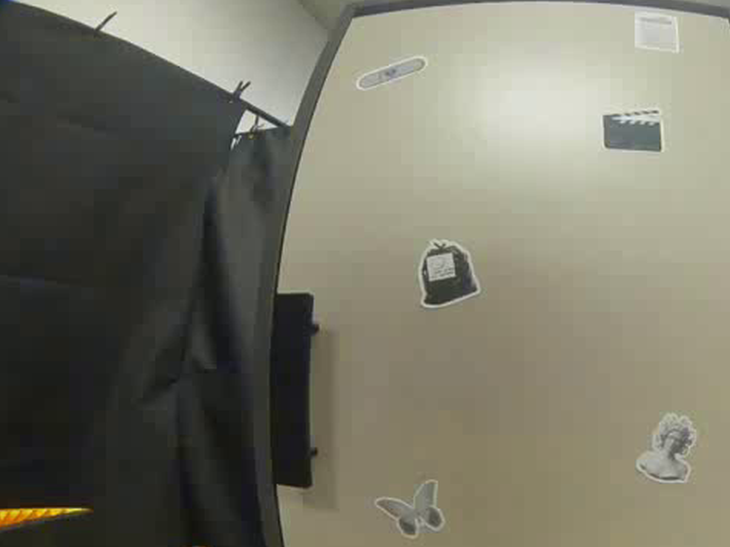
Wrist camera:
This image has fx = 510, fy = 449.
Question: What's the range from the camera to the surface at column 558, row 103? Measure in meters.
Answer: 0.353

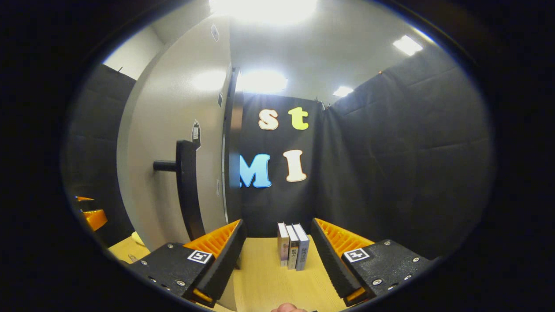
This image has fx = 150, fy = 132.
Question: What's the range from the camera to the surface at column 363, row 97? Measure in meters.
Answer: 0.882

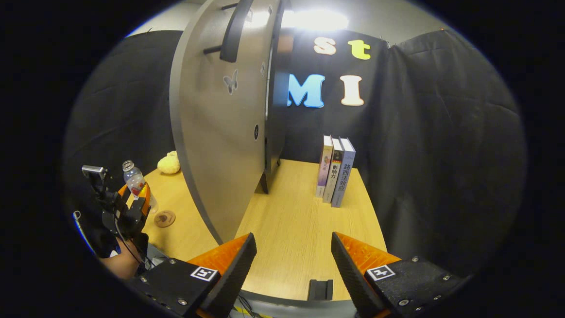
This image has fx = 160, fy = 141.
Question: What's the range from the camera to the surface at column 299, row 75? Measure in meters.
Answer: 0.897

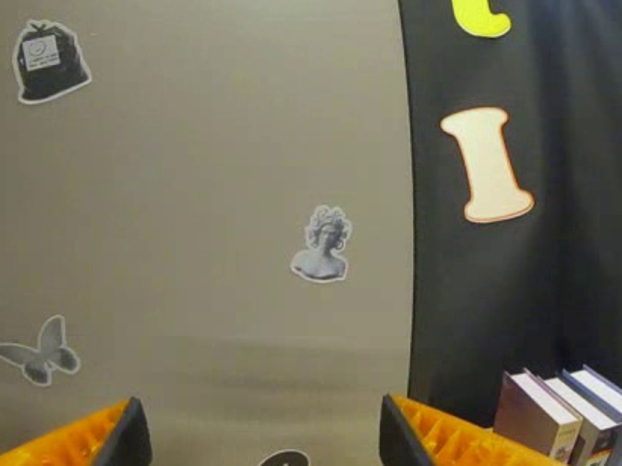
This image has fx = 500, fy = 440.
Question: What's the range from the camera to the surface at column 466, row 77? Measure in meters.
Answer: 1.031

